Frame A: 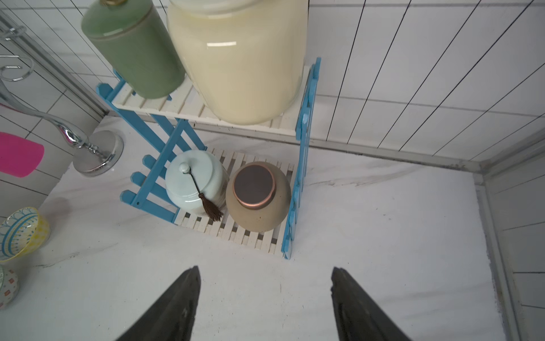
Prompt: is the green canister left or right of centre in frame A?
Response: left

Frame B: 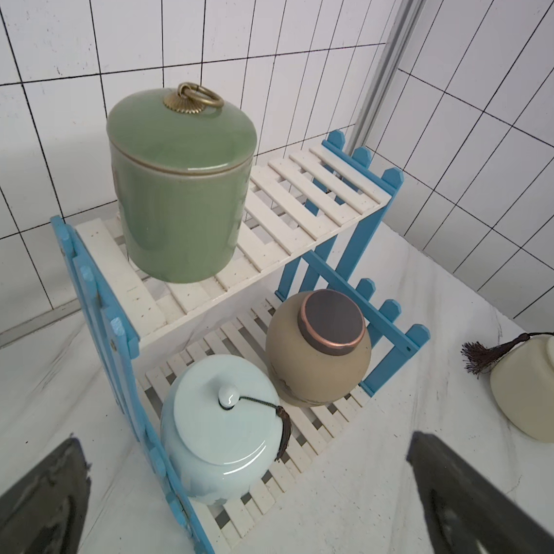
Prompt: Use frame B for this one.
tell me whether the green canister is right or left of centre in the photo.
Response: left

